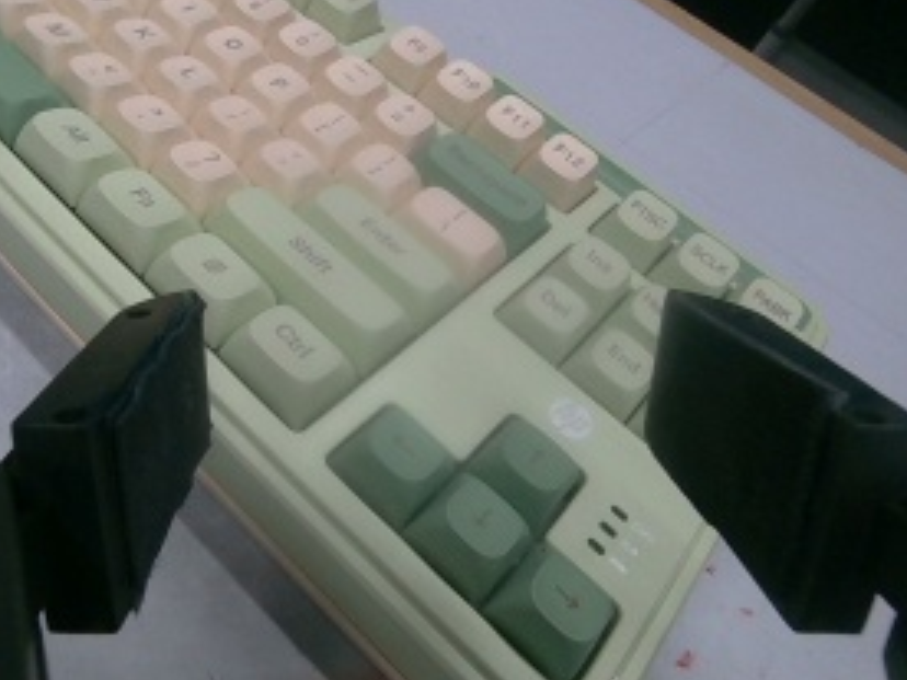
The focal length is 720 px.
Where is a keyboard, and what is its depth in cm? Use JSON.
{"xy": [159, 96], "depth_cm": 18.0}
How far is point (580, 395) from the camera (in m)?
0.158
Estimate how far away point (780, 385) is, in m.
0.075
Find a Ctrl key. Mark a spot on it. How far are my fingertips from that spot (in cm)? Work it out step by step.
Where the fingertips would meet: at (429, 360), depth ≈ 11.2 cm
Ctrl key: at (280, 356), depth ≈ 13.7 cm
Ahead = object depth - fingertip depth = 13.7 - 11.2 = 2.5 cm
Right of the fingertips ≈ -2.6 cm
Down from the fingertips ≈ 0.1 cm
Distance = sqrt(ahead^2 + right^2 + down^2) = sqrt(2.5^2 + (-2.6)^2 + 0.1^2) = 3.6 cm
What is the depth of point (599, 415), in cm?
15.7
